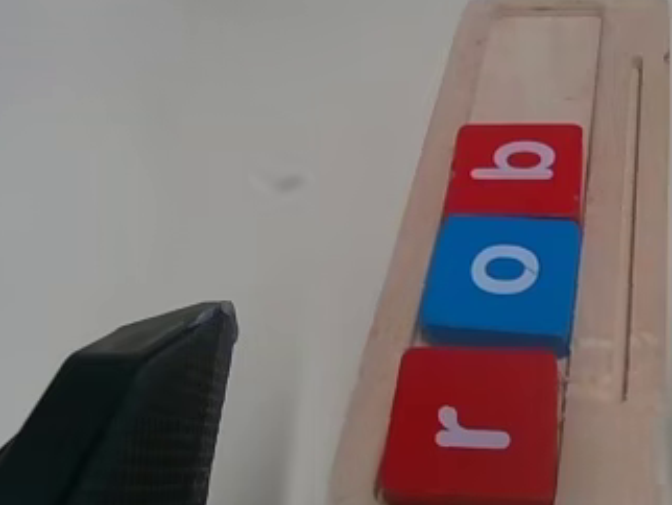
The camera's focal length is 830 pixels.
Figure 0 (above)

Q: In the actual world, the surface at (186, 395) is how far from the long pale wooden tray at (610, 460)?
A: 7.8 cm
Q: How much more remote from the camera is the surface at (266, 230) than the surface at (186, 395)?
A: 10.9 cm
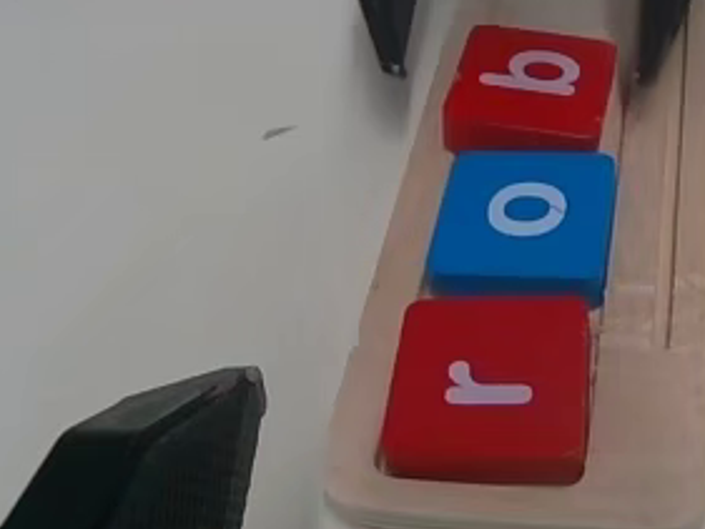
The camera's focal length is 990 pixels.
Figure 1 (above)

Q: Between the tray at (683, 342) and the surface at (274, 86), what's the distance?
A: 11.4 cm
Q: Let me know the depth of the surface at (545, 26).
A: 21.4 cm
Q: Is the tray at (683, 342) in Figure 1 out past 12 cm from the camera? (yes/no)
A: yes
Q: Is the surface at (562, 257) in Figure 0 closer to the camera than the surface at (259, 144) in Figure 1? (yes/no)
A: yes
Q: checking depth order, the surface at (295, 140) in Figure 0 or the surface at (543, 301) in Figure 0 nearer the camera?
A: the surface at (543, 301) in Figure 0
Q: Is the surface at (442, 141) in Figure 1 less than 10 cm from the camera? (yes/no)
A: no
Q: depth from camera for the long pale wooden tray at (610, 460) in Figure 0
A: 13.4 cm
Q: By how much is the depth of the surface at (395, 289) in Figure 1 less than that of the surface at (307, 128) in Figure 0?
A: 5.6 cm
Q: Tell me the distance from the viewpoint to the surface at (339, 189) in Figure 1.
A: 19.6 cm
